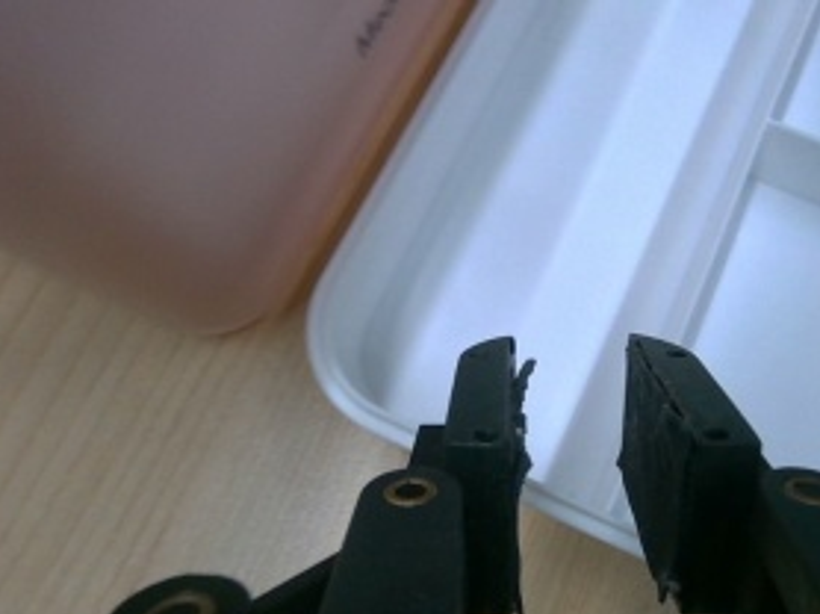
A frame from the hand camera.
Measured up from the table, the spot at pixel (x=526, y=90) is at 0.0 inches.
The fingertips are 2.1 inches off the table.
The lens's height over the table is 6.6 inches.
